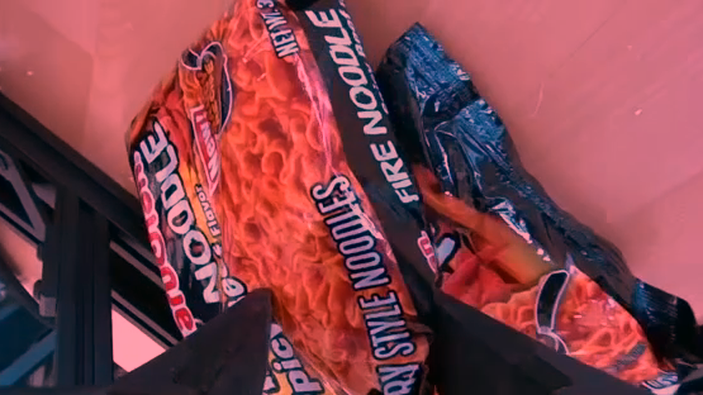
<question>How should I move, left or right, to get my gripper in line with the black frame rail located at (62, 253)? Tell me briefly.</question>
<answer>Left, I think.</answer>
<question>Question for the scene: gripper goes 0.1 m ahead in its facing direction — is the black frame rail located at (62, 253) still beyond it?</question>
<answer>No.</answer>
